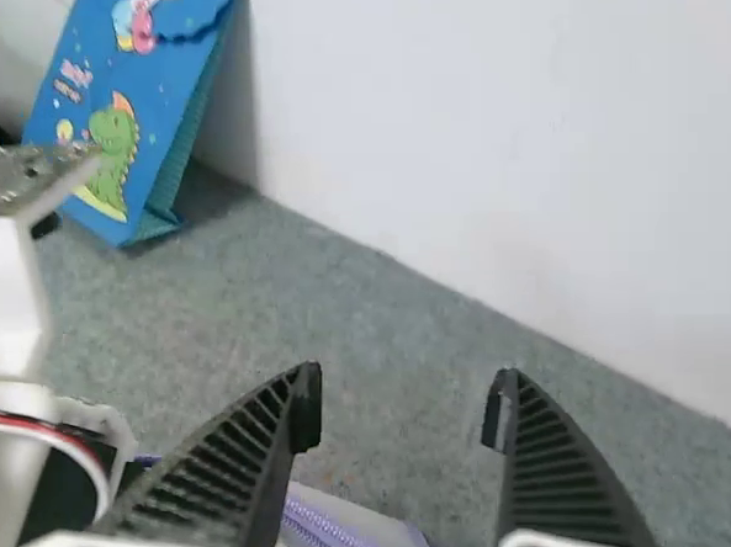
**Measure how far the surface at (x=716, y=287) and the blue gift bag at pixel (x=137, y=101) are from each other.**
Approx. 21.3 inches.

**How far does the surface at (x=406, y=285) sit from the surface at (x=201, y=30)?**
Approx. 12.1 inches.

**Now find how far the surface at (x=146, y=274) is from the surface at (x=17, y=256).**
Approx. 16.6 inches.

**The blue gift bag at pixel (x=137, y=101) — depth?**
Approx. 22.2 inches.

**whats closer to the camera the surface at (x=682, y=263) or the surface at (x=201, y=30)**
The surface at (x=682, y=263).

